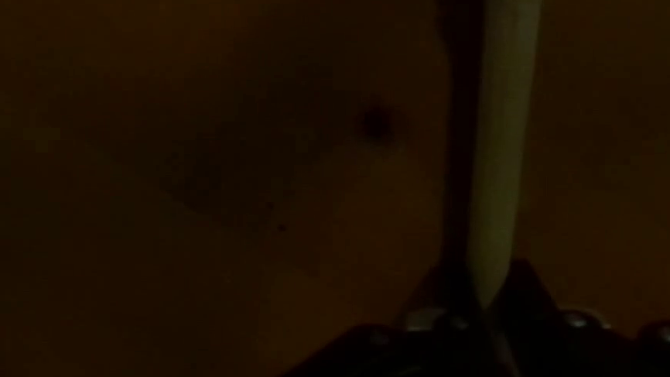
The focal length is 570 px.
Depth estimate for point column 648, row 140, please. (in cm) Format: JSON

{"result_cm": 15.0}

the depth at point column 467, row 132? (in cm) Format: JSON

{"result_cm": 15.3}

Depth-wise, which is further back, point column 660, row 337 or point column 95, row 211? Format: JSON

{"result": "point column 95, row 211"}

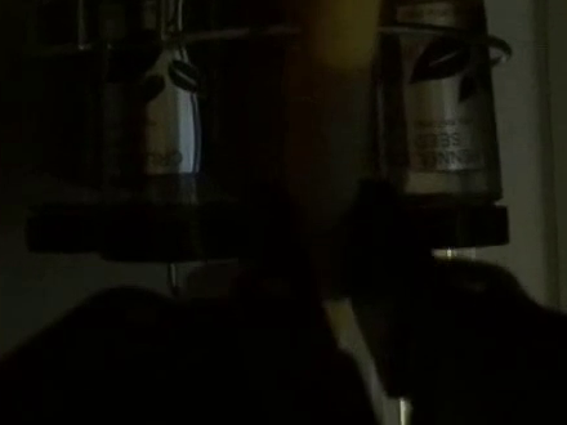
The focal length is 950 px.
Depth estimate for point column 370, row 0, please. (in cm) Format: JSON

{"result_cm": 13.5}

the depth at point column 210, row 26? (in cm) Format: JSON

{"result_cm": 26.9}

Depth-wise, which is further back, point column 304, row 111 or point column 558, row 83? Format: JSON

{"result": "point column 558, row 83"}

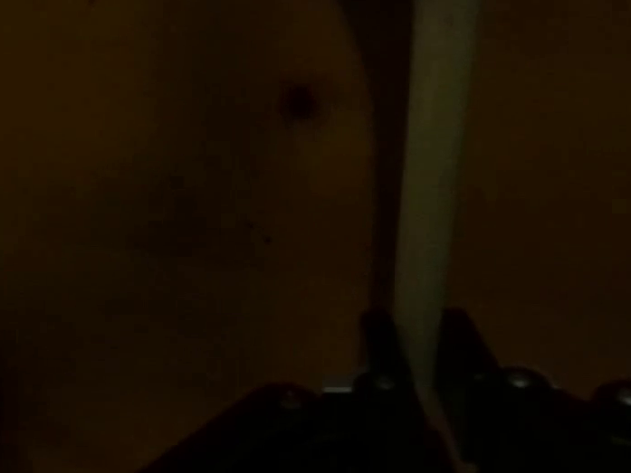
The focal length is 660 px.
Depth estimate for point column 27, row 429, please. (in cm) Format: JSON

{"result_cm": 22.2}

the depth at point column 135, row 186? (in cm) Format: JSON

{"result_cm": 19.0}

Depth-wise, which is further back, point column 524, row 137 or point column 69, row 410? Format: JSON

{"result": "point column 69, row 410"}

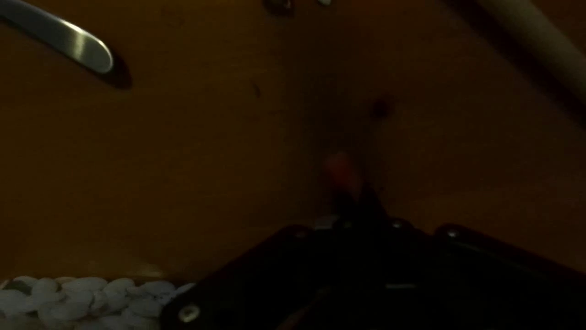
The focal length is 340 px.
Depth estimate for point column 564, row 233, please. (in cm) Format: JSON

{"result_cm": 18.4}

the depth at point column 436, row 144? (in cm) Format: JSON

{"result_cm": 16.6}

